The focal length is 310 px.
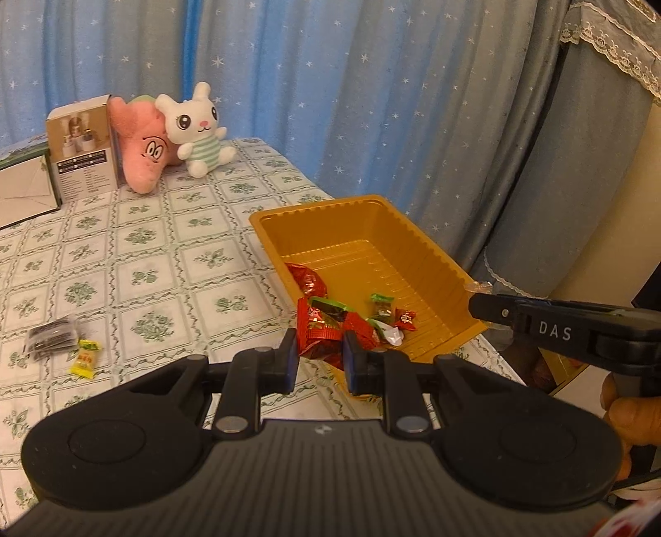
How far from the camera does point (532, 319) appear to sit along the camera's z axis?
12.6cm

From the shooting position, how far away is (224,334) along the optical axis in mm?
324

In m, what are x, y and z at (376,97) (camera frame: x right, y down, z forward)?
(0.158, -0.484, 0.812)

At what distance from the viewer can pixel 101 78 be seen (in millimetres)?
555

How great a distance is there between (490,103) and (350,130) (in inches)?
20.81

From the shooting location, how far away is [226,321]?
1.108 ft

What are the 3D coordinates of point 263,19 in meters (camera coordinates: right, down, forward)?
(-0.145, -0.599, 0.583)

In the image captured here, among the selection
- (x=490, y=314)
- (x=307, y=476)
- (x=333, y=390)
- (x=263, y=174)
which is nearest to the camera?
(x=307, y=476)

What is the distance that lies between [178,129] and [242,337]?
0.417 metres

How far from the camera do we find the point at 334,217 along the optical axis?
448mm

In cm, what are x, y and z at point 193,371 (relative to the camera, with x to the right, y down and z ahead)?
(-3.9, 3.4, 8.5)

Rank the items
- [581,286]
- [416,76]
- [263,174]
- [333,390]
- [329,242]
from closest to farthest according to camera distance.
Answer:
[333,390] < [329,242] < [263,174] < [416,76] < [581,286]

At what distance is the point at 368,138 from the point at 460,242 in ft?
2.353

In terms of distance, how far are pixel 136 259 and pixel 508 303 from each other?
43.8cm

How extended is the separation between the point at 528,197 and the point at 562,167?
192 mm

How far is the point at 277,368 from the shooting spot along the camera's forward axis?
0.315 feet

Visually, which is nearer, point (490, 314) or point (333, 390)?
point (490, 314)

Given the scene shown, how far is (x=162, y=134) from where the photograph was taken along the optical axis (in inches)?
20.35

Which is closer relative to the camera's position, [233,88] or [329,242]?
[329,242]

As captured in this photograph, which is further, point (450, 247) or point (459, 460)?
point (450, 247)

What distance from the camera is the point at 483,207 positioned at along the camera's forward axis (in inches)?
46.24

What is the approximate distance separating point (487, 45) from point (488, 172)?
0.488 m

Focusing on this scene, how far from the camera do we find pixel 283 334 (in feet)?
1.109
